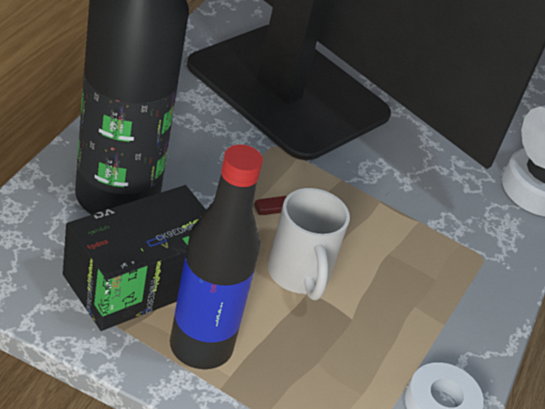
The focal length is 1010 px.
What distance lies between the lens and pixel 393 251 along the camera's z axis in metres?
1.073

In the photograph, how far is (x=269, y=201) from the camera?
3.545ft

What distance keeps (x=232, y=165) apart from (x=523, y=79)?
354 mm

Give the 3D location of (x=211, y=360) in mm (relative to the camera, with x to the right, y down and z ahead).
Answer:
(-55, 140, 910)

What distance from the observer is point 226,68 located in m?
1.235

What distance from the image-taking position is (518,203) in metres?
1.162

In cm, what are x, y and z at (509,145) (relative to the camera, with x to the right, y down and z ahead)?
(29.4, -7.3, 124.9)

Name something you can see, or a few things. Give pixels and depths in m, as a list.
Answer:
- box (130, 256): 0.903 m
- monitor (397, 50): 1.082 m
- plug (269, 205): 1.076 m
- mug (304, 247): 0.963 m

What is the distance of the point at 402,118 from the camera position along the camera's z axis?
1247 mm

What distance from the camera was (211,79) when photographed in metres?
1.212

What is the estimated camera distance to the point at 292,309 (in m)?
0.989

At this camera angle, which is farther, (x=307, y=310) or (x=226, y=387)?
(x=307, y=310)

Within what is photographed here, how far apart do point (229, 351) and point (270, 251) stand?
0.139 metres

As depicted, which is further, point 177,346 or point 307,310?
point 307,310

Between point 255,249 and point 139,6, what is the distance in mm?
231

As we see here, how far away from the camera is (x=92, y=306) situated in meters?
0.924

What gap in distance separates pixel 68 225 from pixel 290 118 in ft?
1.186

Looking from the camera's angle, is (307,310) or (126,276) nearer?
(126,276)
